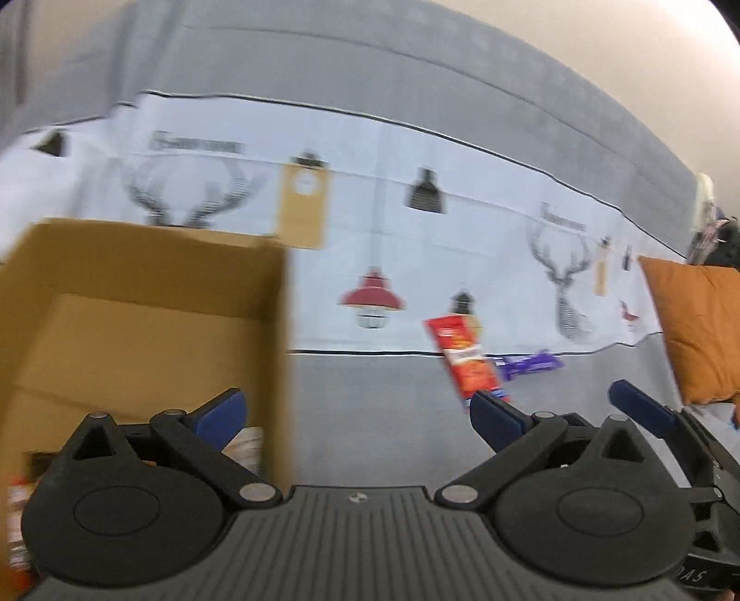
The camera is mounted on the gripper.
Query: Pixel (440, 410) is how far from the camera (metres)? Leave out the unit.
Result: 0.366
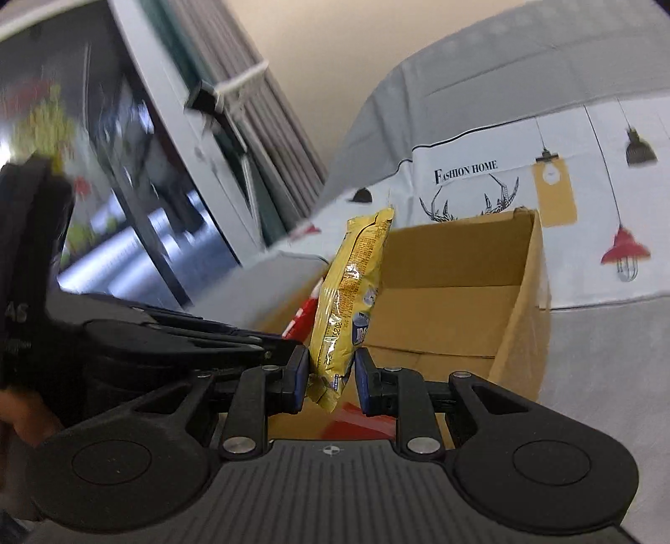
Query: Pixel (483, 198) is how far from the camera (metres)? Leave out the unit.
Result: 0.459
